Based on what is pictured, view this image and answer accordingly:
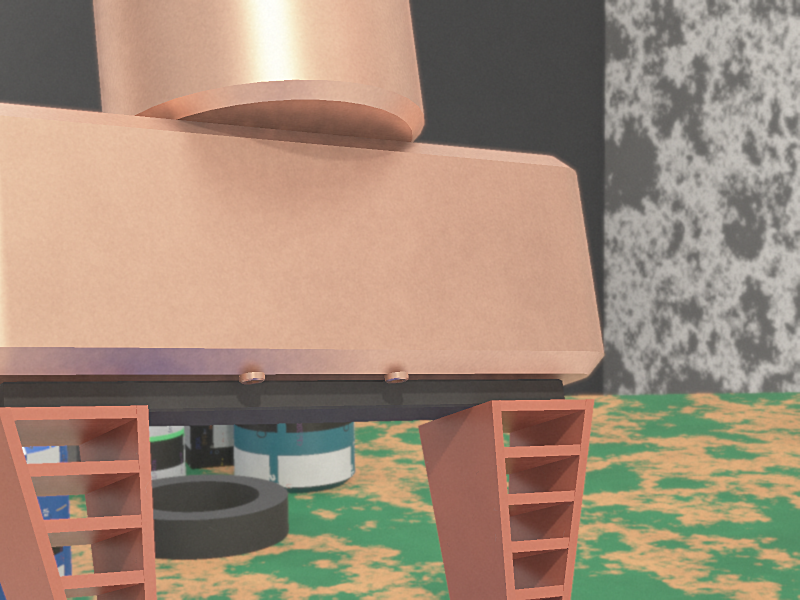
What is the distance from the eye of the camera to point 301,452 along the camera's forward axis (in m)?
1.07

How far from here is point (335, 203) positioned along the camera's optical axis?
327 mm

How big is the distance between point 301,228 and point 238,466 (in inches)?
31.15

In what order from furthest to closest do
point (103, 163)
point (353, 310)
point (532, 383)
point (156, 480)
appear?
point (156, 480)
point (532, 383)
point (353, 310)
point (103, 163)

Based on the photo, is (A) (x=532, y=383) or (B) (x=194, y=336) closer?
(B) (x=194, y=336)

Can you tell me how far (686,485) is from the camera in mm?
1091

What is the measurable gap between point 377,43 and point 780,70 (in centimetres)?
395.9

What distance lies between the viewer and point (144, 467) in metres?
0.29

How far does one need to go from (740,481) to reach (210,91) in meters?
0.85

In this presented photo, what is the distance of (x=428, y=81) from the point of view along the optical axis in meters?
4.43

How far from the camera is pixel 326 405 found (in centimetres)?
32.5

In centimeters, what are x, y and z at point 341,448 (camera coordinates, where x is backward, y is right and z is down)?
(-108.8, -4.0, 10.2)

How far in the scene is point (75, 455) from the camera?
1144 mm

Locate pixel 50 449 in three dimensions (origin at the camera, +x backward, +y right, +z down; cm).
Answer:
(-84.7, -18.6, 8.0)

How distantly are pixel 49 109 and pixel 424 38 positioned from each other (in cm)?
416.7

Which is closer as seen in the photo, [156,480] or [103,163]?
[103,163]

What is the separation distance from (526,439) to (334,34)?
11.0cm

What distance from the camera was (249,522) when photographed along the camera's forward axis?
0.94 metres

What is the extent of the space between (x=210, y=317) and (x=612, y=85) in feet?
14.79

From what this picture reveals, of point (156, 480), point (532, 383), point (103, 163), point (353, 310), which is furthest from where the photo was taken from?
point (156, 480)

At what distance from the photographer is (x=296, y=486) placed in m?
1.07

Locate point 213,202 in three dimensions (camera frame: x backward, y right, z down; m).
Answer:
(-0.311, -0.037, -0.019)
